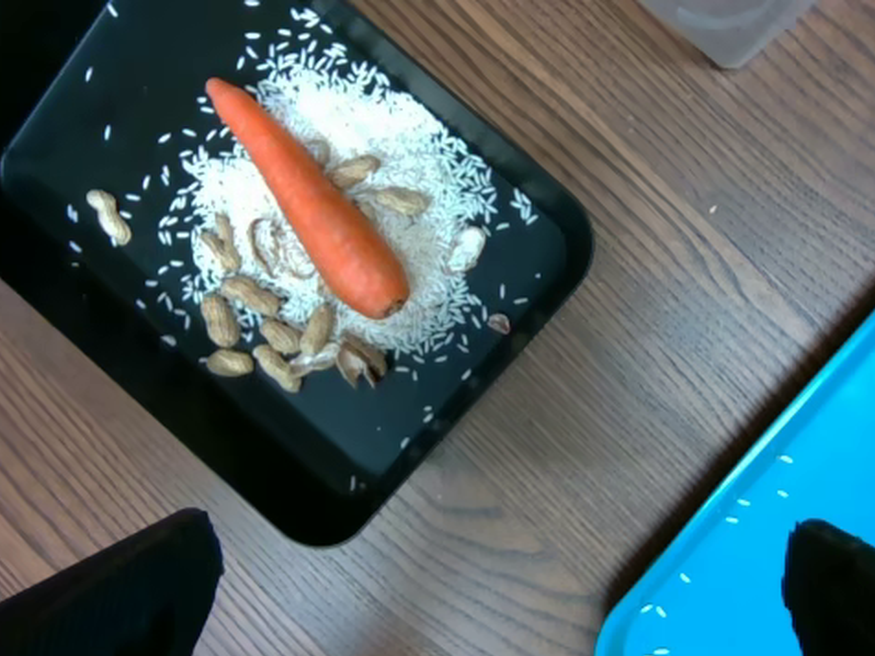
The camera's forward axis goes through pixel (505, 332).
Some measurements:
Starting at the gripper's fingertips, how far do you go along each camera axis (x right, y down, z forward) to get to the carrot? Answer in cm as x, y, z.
(-5.6, -5.9, 14.2)

